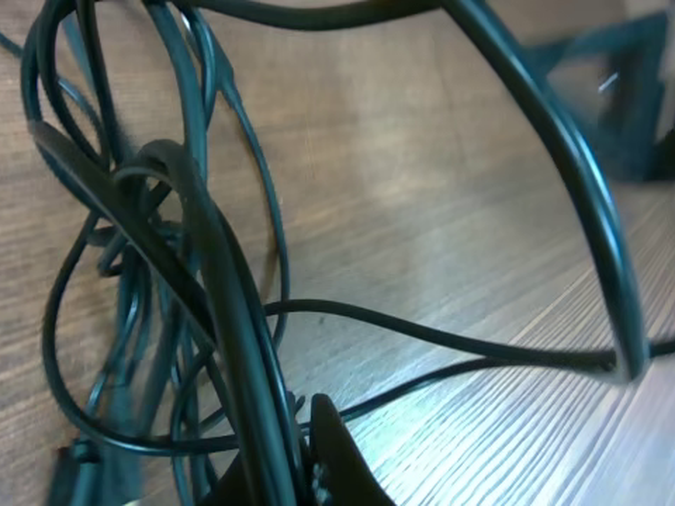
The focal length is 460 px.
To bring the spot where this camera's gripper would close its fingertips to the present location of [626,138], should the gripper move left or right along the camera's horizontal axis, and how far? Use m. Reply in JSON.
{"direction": "right", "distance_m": 0.124}

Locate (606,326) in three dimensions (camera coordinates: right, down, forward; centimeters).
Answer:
(24.7, 6.8, 43.5)

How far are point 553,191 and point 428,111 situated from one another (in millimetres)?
165

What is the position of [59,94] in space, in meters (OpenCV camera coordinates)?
(-0.095, -0.054, 0.149)

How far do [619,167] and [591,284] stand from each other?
26.6cm

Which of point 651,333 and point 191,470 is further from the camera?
point 651,333

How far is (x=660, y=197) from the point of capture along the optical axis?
1.963 ft

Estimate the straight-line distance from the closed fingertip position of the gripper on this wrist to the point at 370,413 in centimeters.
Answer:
14.5

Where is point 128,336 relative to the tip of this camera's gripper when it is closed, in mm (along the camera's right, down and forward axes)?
(-66, -5, 60)

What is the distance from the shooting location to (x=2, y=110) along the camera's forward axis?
14.2 cm

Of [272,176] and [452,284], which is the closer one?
[272,176]

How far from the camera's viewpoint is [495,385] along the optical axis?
1.000ft

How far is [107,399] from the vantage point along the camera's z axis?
0.150m

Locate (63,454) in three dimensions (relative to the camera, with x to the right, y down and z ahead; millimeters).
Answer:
(-88, 65, 140)

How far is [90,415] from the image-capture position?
147 mm

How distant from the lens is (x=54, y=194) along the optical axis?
14.9 cm

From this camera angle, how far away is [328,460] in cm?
6.5

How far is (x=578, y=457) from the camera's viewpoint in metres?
0.369

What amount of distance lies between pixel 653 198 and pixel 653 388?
0.753 ft

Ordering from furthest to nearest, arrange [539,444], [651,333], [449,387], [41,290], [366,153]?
[651,333]
[539,444]
[449,387]
[366,153]
[41,290]

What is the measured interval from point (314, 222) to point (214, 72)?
8.1 cm

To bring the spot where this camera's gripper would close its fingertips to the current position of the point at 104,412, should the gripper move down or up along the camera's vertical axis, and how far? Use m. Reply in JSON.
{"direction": "down", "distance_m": 0.021}

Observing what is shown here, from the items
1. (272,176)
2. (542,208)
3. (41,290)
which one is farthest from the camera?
(542,208)

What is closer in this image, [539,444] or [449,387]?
[449,387]

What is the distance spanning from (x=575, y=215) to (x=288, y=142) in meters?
0.311

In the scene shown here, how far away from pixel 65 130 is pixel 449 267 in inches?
8.63

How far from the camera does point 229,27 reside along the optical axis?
0.673 ft
